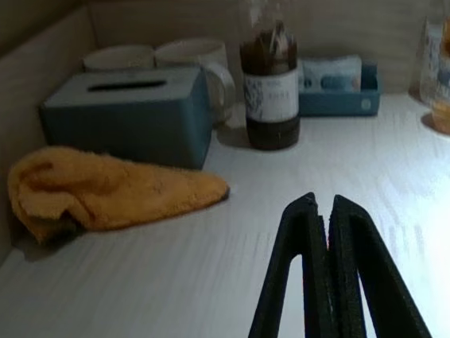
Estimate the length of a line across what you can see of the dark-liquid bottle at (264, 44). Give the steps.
True size ≈ 6.0 cm
Endpoints: (241, 45), (296, 43)
Size in pixels = √((296 - 241)² + (45 - 43)²) = 55 px
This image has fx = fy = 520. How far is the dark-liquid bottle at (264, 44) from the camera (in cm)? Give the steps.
Depth = focal length × true size / size in pixels = 520 × 6.0 / 55 = 56.7 cm
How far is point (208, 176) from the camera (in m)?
0.527
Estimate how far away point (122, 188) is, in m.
0.503
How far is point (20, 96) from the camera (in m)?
0.502
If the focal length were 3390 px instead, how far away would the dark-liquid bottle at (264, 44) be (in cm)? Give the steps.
Depth = focal length × true size / size in pixels = 3390 × 6.0 / 55 = 369.8 cm
